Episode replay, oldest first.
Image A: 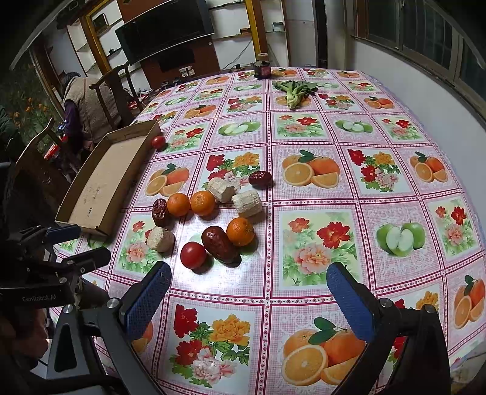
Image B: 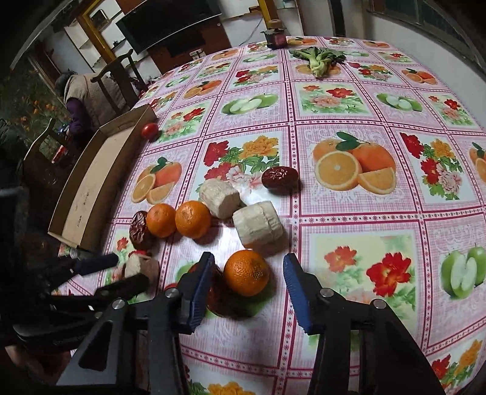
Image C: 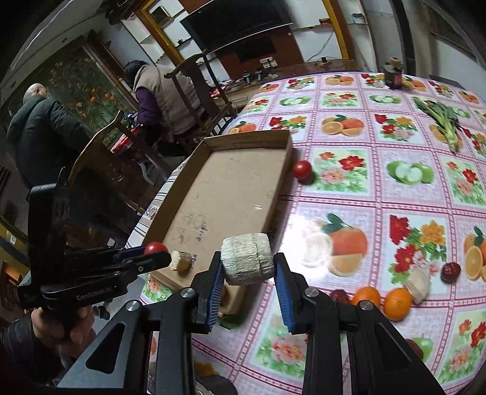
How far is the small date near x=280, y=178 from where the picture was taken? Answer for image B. From the lens, the small date near x=280, y=178 is about 15.6 cm away.
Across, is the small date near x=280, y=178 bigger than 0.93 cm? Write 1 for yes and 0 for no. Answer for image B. 1
